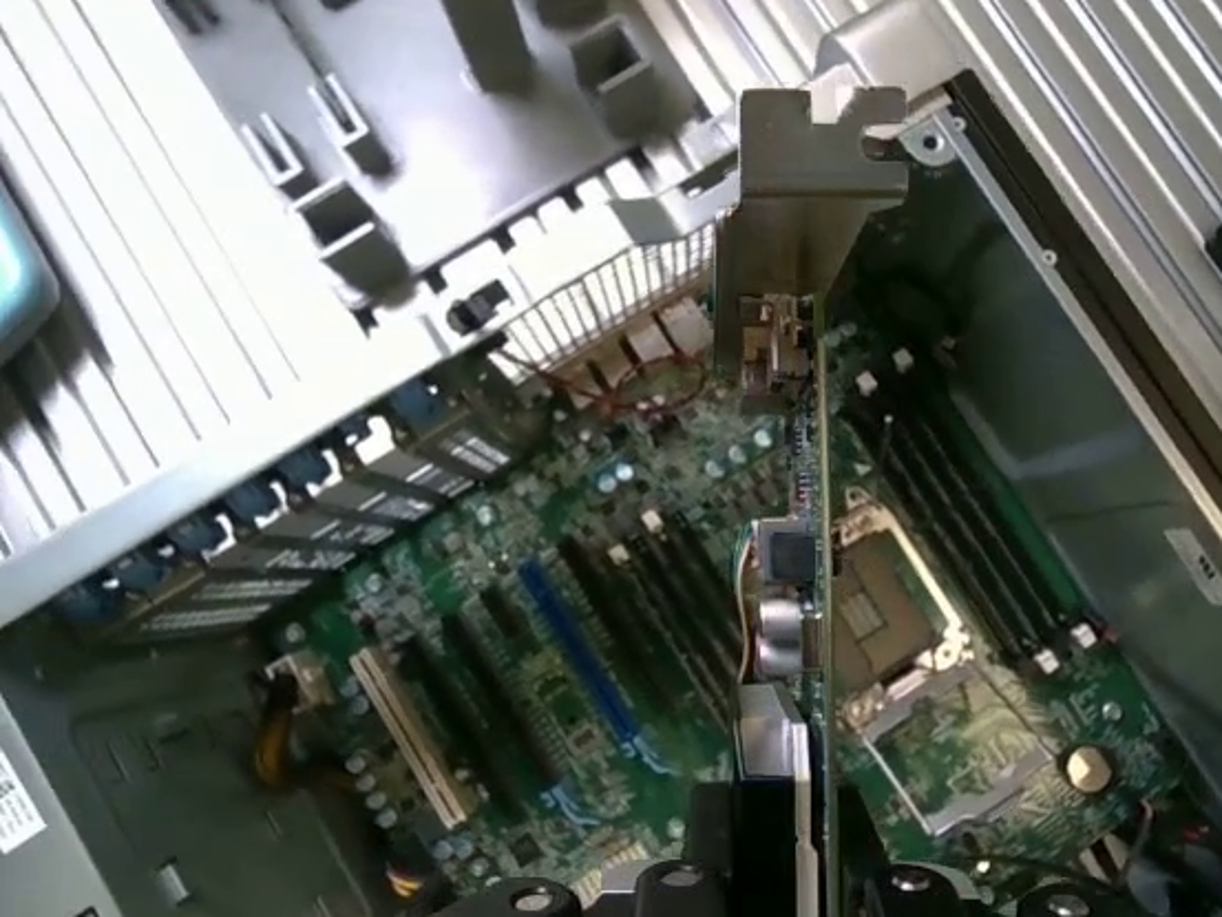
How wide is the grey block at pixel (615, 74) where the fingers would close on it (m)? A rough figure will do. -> About 0.03 meters across.
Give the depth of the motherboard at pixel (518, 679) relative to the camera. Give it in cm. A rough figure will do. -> 39 centimeters or so.
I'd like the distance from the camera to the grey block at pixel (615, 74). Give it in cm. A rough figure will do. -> The camera is 42 centimeters from the grey block at pixel (615, 74).
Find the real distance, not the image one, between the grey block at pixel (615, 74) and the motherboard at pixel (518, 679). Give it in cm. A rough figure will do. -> Roughly 29 centimeters in a straight line.
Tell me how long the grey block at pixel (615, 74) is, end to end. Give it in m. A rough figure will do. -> I'd put the grey block at pixel (615, 74) at 0.05 meters.
